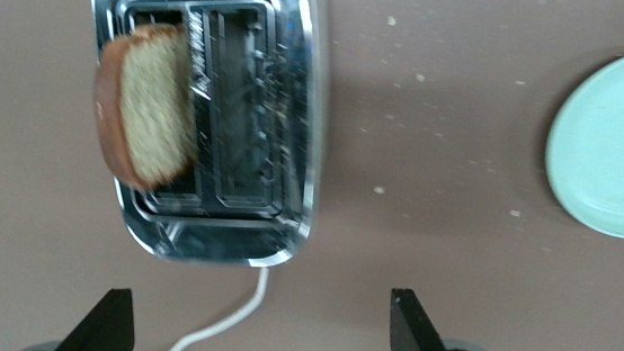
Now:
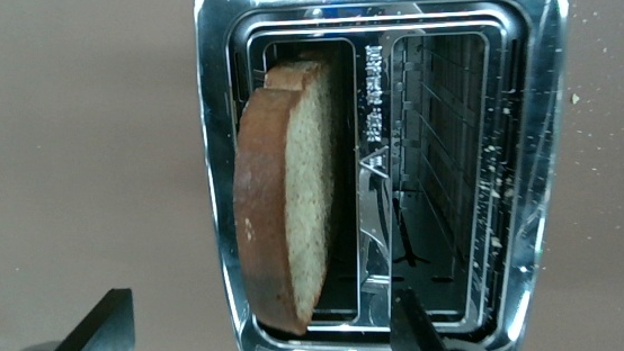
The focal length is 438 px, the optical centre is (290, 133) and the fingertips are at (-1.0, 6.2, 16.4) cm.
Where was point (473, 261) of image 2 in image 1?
[269, 160]
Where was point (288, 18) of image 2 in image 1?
out of view
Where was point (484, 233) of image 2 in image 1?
[273, 140]
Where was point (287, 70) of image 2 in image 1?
[143, 26]
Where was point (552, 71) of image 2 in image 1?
[299, 31]
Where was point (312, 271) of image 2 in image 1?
[157, 155]
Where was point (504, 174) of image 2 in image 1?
[283, 100]
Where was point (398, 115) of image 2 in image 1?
[215, 59]
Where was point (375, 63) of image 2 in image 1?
[196, 24]
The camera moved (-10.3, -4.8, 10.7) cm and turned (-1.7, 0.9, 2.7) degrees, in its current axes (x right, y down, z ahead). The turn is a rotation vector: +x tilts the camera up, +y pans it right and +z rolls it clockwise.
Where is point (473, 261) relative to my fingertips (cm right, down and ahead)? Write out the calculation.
Same point in image 1: (269, 160)
Lens distortion: small
Corrected for the turn = (269, 160) rotated by (1.7, -0.9, -2.7) degrees = (263, 148)
Parallax in x = 263 - 473 = -210 px
Pixels from centre = 263 - 290 = -27 px
Depth = (focal length × move right - pixels from centre × move ahead) / parallax = (438 × (-10.3) - (-27) × 10.7) / (-210) = (-4511.4 - (-288.9)) / (-210) = -4222.5 / (-210) = 20.1 cm
Right of the camera = (x - centre x) × depth / focal length = (473 - 290) × 20.1 / 438 = 8.4 cm
Down from the camera = (y - centre y) × depth / focal length = (261 - 133) × 20.1 / 438 = 5.9 cm
Offset = (right, down, depth) - fingertips = (8.4, 5.9, 20.1) - (-1.0, 6.2, 16.4) = (9.4, -0.3, 3.7) cm
Between the fingers? no
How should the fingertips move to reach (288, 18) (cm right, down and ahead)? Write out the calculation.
Same point in image 1: out of view, so can't triangulate
Estimated depth ≈ 16.9 cm
Right of the camera = (x - centre x) × depth / focal length = (288 - 290) × 16.9 / 438 = -0.1 cm
Down from the camera = (y - centre y) × depth / focal length = (18 - 133) × 16.9 / 438 = -4.4 cm
Offset = (right, down, depth) - fingertips = (-0.1, -4.4, 16.9) - (-1.0, 6.2, 16.4) = (0.9, -10.6, 0.5) cm
Between the fingers? no
